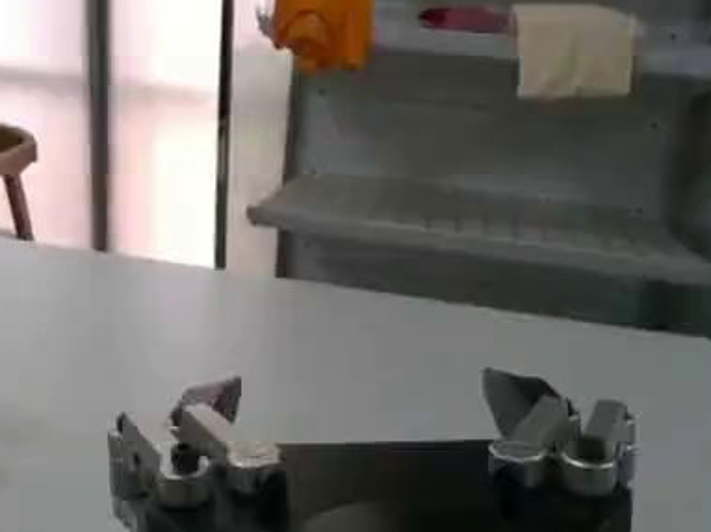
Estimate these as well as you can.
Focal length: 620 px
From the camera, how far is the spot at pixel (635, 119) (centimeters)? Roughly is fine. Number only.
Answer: 140
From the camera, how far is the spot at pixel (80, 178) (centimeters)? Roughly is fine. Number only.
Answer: 199
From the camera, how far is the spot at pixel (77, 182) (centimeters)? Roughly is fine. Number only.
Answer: 200
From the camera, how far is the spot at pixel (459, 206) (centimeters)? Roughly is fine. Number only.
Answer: 136
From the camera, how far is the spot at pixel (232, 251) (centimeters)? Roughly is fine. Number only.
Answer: 119
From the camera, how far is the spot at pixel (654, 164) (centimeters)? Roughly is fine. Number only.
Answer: 142
